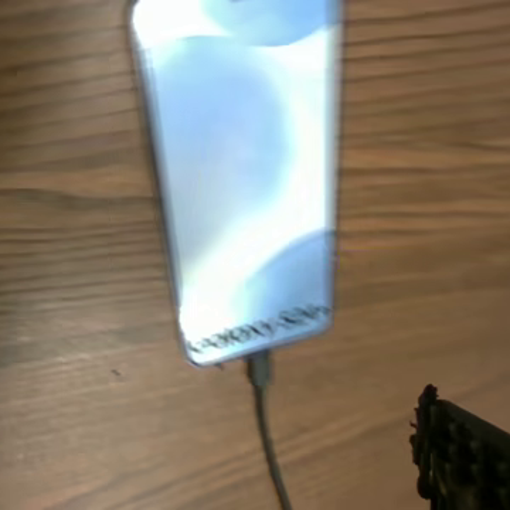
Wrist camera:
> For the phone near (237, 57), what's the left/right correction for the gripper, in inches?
right 0.6
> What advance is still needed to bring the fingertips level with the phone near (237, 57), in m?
0.108
